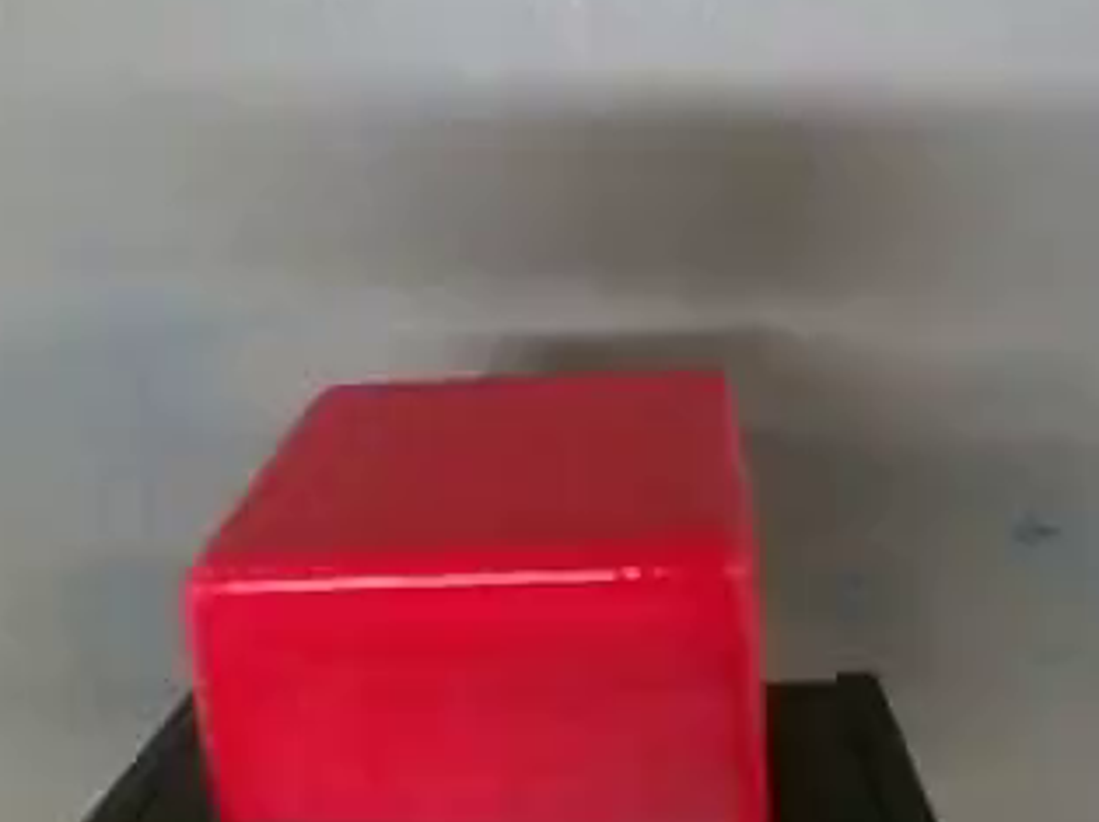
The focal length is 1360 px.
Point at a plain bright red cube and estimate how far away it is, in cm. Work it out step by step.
Location: (477, 627)
Edges: (201, 715), (761, 691)
Size in pixels = √((761 - 201)² + (715 - 691)²) = 561 px
Actual size ≈ 4.6 cm
Distance = focal length × actual size / size in pixels = 1360 × 4.6 / 561 = 11.2 cm
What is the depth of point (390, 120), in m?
0.22
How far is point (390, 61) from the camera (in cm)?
21.7
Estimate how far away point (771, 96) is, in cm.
21.4
